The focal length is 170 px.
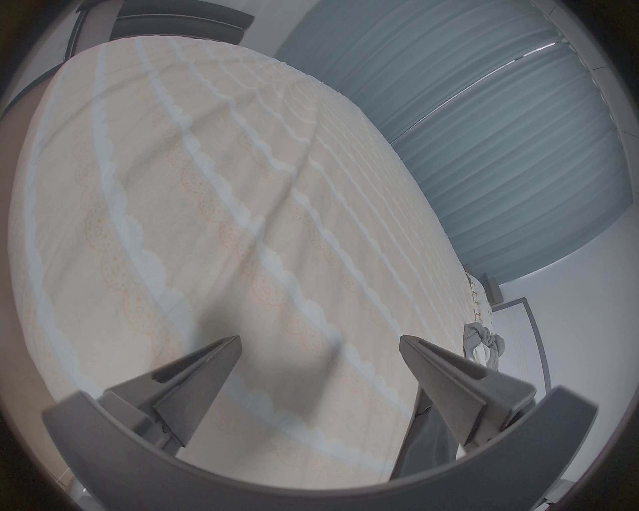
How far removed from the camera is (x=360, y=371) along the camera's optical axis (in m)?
0.143

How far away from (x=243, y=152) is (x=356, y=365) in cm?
23.8

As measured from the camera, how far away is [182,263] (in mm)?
89

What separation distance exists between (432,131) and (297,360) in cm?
165.5

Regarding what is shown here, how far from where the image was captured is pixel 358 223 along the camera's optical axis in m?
0.239

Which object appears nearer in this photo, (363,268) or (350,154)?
(363,268)

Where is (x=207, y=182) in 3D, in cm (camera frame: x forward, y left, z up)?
(12.0, 9.1, 5.9)

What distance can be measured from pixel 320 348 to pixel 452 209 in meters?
1.654

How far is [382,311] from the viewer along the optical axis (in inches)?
7.81

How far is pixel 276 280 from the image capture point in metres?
0.127

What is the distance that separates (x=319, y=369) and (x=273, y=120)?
0.990 feet

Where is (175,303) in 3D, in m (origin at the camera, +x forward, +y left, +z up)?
(0.079, 0.081, -0.027)

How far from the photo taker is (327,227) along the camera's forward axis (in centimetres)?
19.0

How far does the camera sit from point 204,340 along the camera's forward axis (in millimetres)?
81

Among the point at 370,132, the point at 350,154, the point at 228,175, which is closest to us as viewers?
the point at 228,175

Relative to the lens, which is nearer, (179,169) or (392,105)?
(179,169)

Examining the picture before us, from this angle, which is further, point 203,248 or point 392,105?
point 392,105

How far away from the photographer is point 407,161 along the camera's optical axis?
124.3cm

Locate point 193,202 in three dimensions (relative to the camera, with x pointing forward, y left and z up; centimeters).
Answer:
(10.7, 9.2, 3.9)

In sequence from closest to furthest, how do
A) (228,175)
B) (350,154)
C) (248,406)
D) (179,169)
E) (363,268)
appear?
1. (248,406)
2. (179,169)
3. (228,175)
4. (363,268)
5. (350,154)

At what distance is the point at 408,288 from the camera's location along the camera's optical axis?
0.268 meters

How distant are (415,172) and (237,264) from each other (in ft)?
5.244

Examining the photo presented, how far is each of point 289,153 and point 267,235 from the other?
4.90 inches
